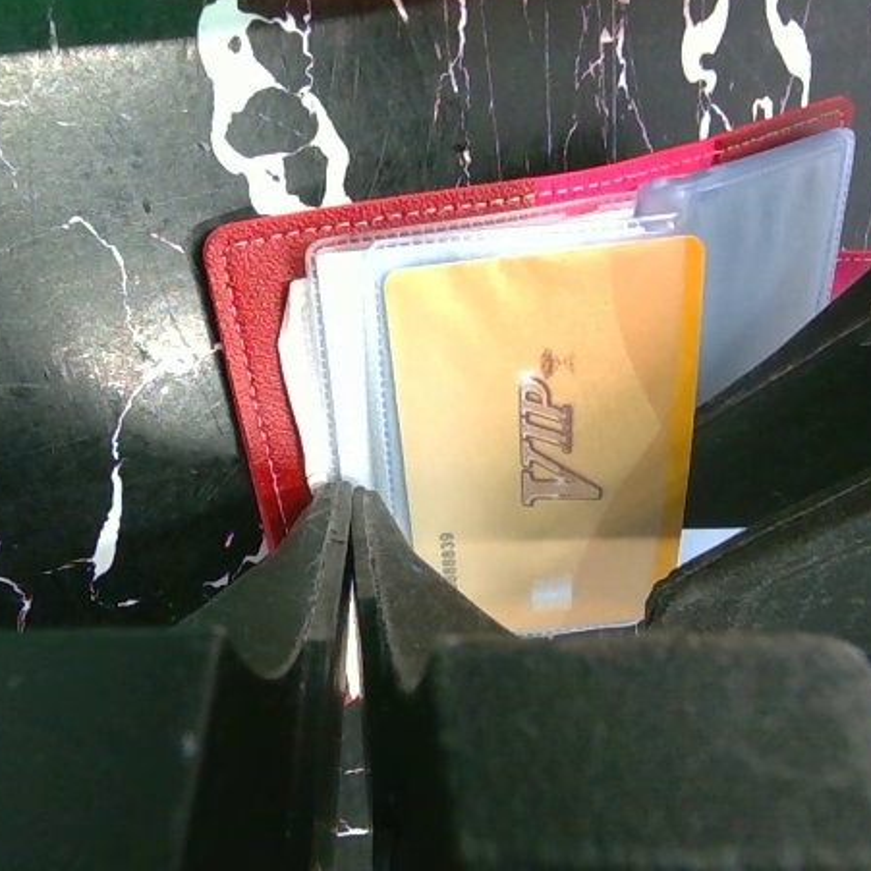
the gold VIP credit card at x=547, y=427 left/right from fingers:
3.6cm to the right
